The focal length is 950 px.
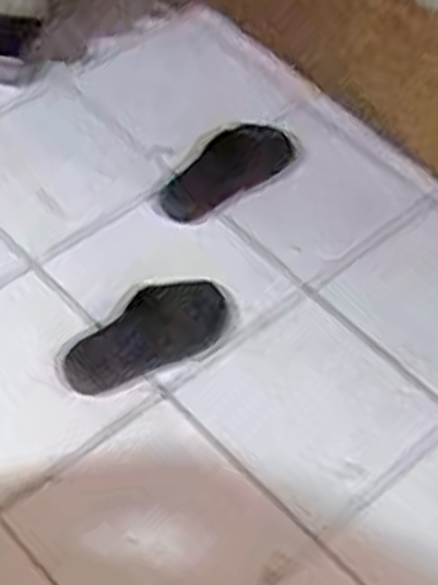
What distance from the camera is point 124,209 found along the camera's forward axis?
5.197 ft

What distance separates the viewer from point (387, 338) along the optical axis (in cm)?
139.1

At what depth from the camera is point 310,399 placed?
140.1 centimetres

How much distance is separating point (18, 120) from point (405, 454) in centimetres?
87.1

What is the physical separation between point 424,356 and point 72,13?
0.852 meters

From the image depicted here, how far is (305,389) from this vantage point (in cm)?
140.3

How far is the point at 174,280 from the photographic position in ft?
4.757

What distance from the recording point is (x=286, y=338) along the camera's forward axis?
4.718 feet

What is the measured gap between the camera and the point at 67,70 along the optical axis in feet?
5.625

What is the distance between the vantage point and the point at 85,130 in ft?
5.479

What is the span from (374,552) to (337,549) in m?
0.046

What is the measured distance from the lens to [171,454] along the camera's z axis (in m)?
1.305

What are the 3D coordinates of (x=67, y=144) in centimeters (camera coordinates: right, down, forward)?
(-26.1, -25.1, 165.6)

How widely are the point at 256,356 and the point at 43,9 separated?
0.745m

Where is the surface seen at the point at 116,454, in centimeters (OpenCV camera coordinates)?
(-14.5, 22.8, 131.7)

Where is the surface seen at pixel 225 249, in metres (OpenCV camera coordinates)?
(0.009, -0.064, 1.505)
